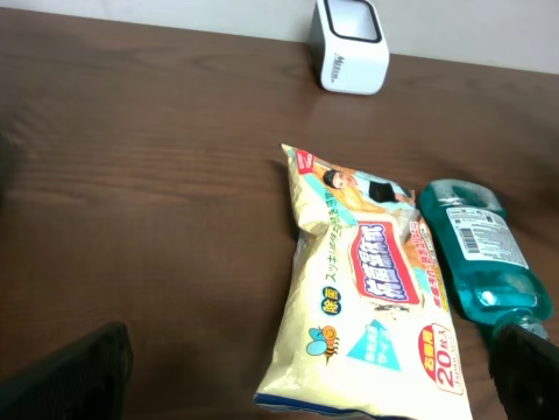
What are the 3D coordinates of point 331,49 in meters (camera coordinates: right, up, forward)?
(0.062, 0.191, 0.446)

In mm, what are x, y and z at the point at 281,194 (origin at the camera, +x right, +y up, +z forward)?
(2, 14, 335)

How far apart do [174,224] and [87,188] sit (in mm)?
75

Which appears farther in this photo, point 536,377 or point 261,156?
point 261,156

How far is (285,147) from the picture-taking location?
0.31 m

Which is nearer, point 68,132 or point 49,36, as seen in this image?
point 68,132

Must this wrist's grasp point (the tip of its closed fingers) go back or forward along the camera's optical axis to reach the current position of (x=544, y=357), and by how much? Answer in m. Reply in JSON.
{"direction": "back", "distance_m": 0.025}

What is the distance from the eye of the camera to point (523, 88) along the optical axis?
2.087ft

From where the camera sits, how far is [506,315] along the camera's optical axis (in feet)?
0.82

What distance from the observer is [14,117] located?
347 mm

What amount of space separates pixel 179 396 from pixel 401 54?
61.8 centimetres

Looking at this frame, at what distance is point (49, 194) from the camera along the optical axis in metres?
0.29

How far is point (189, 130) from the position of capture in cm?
37.8

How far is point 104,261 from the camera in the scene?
259 millimetres

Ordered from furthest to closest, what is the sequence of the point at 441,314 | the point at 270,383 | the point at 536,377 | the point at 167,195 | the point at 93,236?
the point at 167,195 > the point at 93,236 > the point at 441,314 > the point at 270,383 > the point at 536,377

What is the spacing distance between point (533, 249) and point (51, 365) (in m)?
0.39

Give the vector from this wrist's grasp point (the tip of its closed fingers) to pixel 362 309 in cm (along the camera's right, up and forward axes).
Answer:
(4.0, -2.2, 11.3)

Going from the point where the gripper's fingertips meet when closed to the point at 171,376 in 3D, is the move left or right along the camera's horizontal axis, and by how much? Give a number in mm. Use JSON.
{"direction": "left", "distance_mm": 66}

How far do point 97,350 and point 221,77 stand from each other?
1.392 feet

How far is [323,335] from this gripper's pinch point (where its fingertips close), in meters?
0.10

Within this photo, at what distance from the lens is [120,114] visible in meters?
0.38

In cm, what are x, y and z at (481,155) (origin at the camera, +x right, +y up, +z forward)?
(24.7, 6.6, 44.4)

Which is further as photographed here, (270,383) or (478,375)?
(478,375)

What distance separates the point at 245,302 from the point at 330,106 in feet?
0.95

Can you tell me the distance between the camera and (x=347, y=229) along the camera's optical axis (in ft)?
0.84

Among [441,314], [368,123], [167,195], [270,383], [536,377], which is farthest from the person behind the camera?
[368,123]

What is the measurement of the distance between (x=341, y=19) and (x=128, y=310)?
414mm
